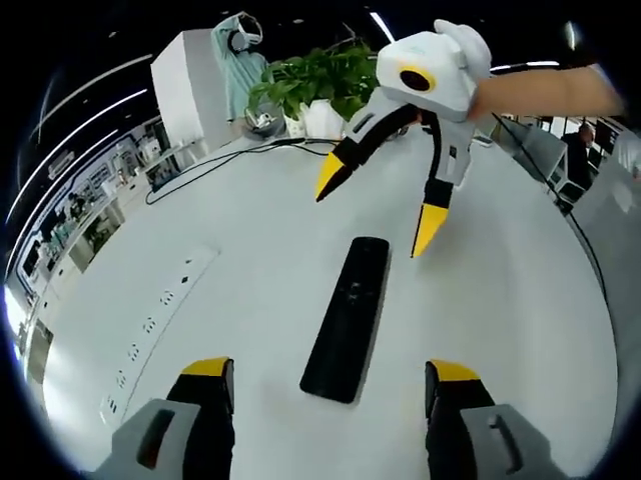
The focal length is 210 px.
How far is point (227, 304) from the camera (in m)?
0.191
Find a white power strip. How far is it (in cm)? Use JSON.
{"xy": [181, 282], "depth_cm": 21.9}
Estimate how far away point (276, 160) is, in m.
0.463
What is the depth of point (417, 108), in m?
0.138
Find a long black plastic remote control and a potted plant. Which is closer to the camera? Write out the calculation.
Long black plastic remote control: at (333, 374), depth ≈ 12.8 cm
Potted plant: at (318, 84), depth ≈ 35.5 cm
Comparison: 12.8 < 35.5
Closer to the camera: long black plastic remote control
